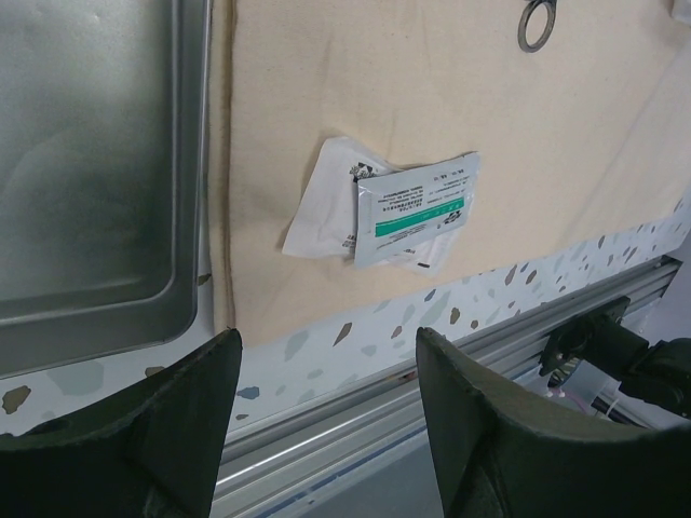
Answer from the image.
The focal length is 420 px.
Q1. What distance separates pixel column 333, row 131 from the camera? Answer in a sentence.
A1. Its depth is about 0.182 m.

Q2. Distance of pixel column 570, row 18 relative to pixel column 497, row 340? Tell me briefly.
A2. About 0.286 m, straight-line.

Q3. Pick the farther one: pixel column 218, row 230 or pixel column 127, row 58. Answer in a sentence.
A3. Pixel column 218, row 230 is the farther one.

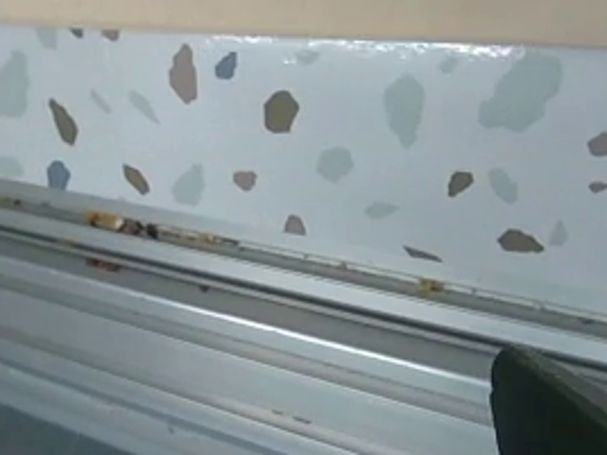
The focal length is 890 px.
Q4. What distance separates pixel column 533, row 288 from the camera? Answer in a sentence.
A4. Its depth is about 0.276 m.

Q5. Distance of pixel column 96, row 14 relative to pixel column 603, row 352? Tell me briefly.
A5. About 0.203 m, straight-line.

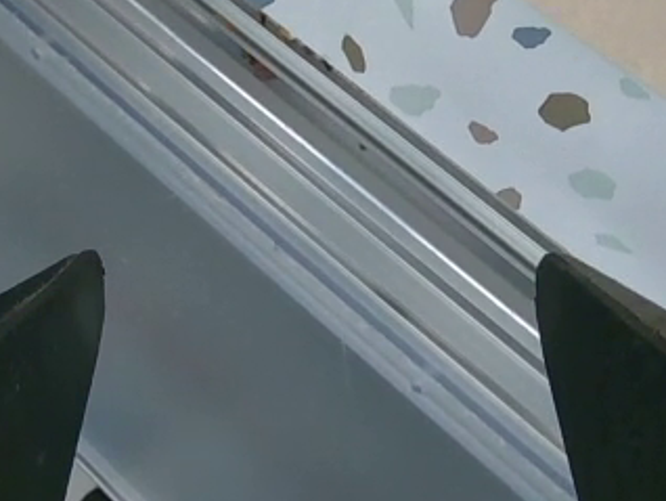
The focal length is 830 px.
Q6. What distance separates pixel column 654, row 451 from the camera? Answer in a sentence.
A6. Its depth is about 0.099 m.

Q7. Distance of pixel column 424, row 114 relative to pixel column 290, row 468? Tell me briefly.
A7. About 0.286 m, straight-line.

